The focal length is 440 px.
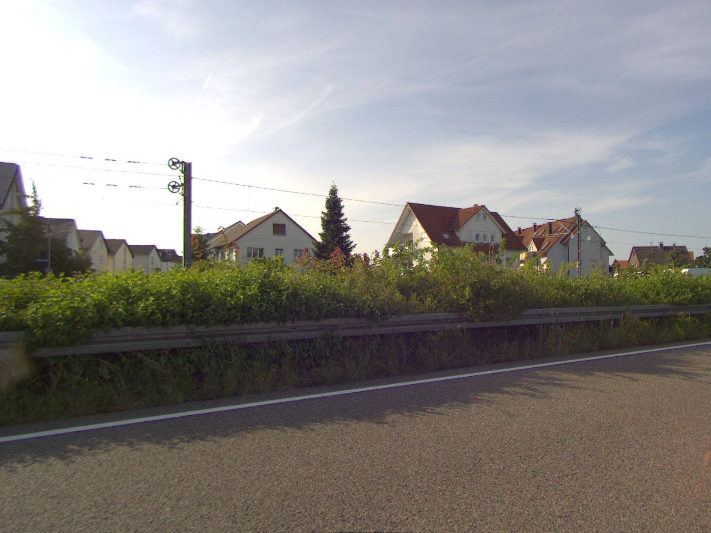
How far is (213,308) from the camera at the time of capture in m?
5.66

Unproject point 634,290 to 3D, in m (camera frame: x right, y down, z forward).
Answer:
(7.20, 0.60, 11.03)

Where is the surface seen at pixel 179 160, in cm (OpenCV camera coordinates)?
(-848, -493, 2152)

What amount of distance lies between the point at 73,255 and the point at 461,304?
34024 millimetres

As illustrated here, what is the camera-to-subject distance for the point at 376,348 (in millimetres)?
7008

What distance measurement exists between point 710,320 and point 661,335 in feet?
8.39

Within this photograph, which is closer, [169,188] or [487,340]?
[487,340]

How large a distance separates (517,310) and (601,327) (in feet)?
8.84

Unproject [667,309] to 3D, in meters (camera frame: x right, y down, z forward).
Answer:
(8.27, 1.09, 11.28)

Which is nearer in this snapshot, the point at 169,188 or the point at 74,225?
the point at 169,188

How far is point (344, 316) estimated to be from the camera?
6.64 m

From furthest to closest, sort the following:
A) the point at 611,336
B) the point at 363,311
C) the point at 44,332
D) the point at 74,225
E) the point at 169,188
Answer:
the point at 74,225
the point at 169,188
the point at 611,336
the point at 363,311
the point at 44,332

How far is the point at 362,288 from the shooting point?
7519mm

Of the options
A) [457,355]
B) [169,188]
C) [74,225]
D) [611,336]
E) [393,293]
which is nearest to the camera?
[457,355]

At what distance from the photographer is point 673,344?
892 cm

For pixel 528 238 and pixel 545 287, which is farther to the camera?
pixel 528 238

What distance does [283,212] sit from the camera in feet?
169

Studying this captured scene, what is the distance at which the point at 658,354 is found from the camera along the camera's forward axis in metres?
7.85

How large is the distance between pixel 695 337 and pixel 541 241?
6131 centimetres

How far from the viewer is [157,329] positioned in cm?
547

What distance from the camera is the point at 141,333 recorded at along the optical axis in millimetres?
5388

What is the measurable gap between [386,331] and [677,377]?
429cm

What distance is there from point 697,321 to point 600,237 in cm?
6118
